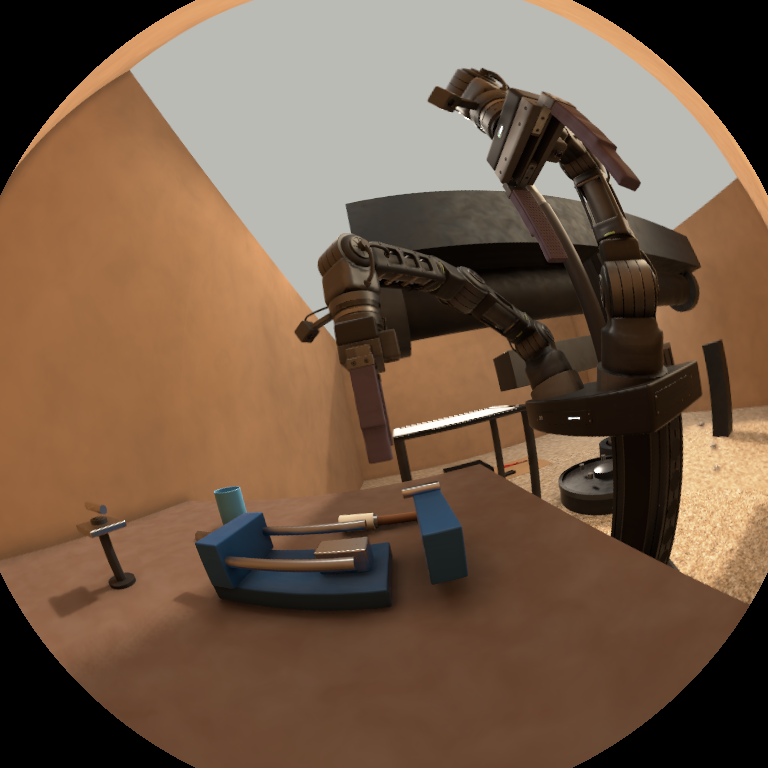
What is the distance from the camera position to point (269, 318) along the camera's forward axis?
1.540m

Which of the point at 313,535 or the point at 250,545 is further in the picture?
the point at 313,535

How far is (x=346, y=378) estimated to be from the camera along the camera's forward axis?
4054 millimetres

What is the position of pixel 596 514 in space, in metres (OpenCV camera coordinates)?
(1.365, 0.838, 1.106)

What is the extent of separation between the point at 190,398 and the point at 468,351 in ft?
12.909

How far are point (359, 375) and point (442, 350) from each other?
155.41 inches

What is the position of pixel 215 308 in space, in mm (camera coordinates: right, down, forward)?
(-740, -332, 932)

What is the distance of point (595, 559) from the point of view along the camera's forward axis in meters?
0.127

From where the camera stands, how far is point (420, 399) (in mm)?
3971

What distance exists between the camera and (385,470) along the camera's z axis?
3.866 metres

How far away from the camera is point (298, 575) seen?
191mm

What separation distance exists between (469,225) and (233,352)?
119.4cm

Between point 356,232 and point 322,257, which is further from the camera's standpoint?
point 356,232

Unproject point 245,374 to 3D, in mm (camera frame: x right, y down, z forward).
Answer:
(-678, -47, 1139)

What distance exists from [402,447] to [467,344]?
11.295 ft

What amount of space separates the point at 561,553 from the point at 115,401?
0.872 m

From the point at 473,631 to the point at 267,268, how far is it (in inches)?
78.25

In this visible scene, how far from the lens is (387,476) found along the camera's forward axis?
3.854 m

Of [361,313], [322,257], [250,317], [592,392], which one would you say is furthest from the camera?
[250,317]

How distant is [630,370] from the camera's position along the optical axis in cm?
29.3

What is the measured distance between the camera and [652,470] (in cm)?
38.1

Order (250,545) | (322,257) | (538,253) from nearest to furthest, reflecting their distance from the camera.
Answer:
(250,545), (322,257), (538,253)

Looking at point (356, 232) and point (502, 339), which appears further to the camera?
point (502, 339)
